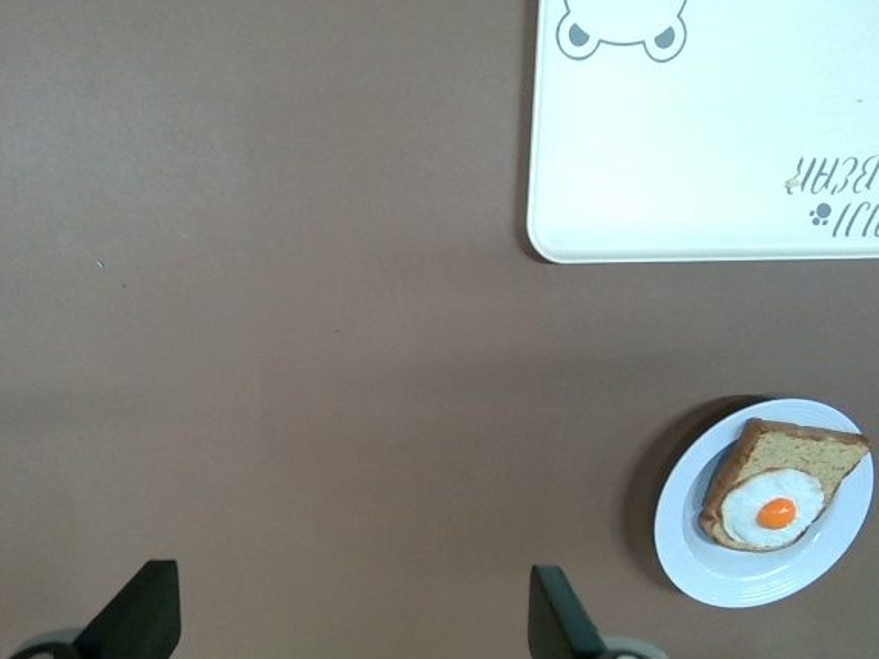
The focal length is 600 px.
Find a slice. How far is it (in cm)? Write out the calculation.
Location: (823, 454)
Endpoints: (733, 548), (813, 428)
Span in pixels = sqrt((813 - 733)**2 + (548 - 428)**2) = 144 px
Actual span ~ 13.6 cm
Depth = focal length * actual span / span in pixels = 600 * 13.6 / 144 = 56.7 cm
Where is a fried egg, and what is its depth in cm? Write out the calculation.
Location: (772, 508)
Endpoints: (721, 508), (821, 508)
Span in pixels = 821 - 721 = 100 px
Actual span ~ 9.4 cm
Depth = focal length * actual span / span in pixels = 600 * 9.4 / 100 = 56.4 cm
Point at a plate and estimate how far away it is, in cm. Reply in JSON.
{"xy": [720, 577], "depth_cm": 58.2}
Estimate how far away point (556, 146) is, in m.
0.471
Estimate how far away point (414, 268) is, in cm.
48.7
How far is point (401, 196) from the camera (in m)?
0.470
